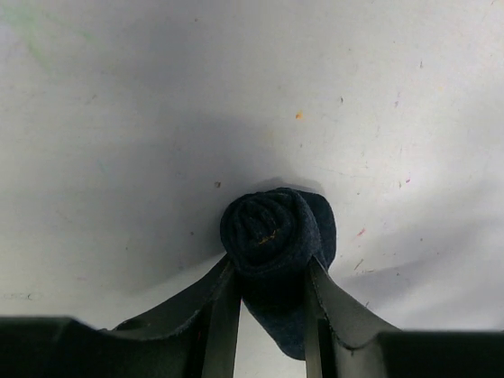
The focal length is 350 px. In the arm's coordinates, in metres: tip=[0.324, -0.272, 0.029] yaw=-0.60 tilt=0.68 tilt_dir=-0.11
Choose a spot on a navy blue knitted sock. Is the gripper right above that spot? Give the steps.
Navy blue knitted sock: at (273, 230)
Where the gripper would land: (273, 260)
Error right in the image ~ -0.002 m
Error up in the image ~ 0.019 m
Image right, in the arm's axes = (cos(yaw), sin(yaw)) = (cos(-0.60), sin(-0.60)) = (0.825, -0.565)
Image up, in the arm's axes = (-sin(yaw), cos(yaw)) = (0.565, 0.825)
Move = error right * image right + error up * image up = -0.002 * (0.825, -0.565) + 0.019 * (0.565, 0.825) = (0.009, 0.017) m
New position = tip + move = (0.324, -0.272) + (0.009, 0.017) = (0.333, -0.255) m
Length of the move = sqrt(0.009**2 + 0.017**2) = 0.019 m
Lined up (within 0.02 m)? 0.019 < 0.02, so yes
